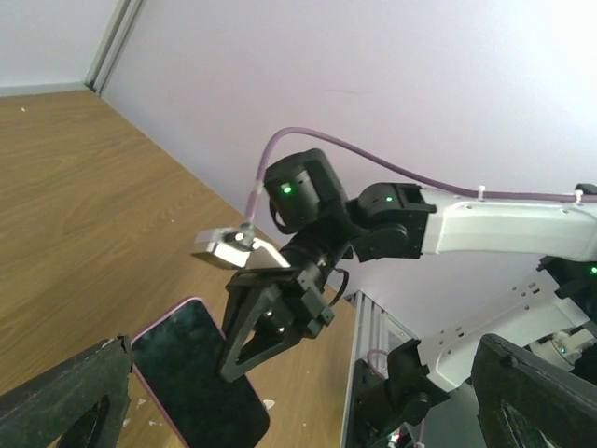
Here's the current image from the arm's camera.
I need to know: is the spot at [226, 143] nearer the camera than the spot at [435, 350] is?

No

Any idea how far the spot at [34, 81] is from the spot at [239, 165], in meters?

Close to 0.383 m.

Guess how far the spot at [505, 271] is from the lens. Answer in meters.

It's about 0.753 m away.

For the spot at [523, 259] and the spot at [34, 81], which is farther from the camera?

The spot at [523, 259] is more distant.

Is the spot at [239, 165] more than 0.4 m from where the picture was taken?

Yes

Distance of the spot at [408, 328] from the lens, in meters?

The depth is 0.859 m.

